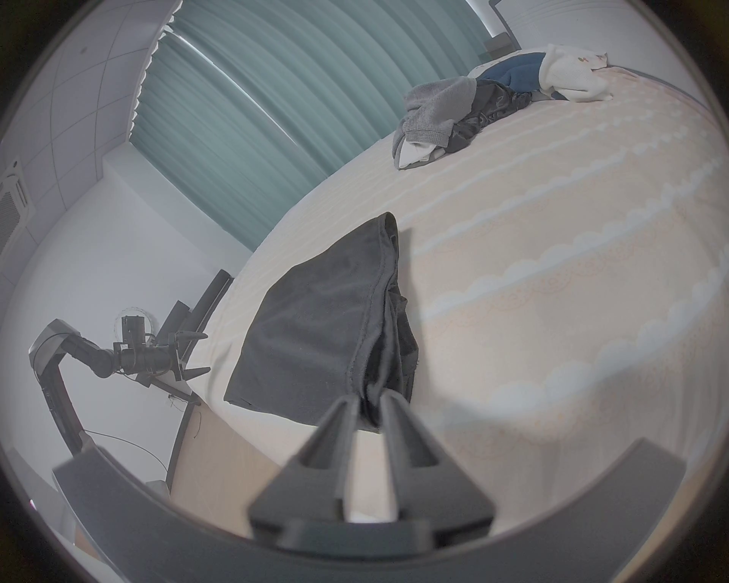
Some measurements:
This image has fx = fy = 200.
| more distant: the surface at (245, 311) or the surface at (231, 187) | surface at (231, 187) |
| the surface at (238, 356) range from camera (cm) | 34.0 |
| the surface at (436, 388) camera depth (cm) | 10.7 |
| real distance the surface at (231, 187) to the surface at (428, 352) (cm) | 250.6 |
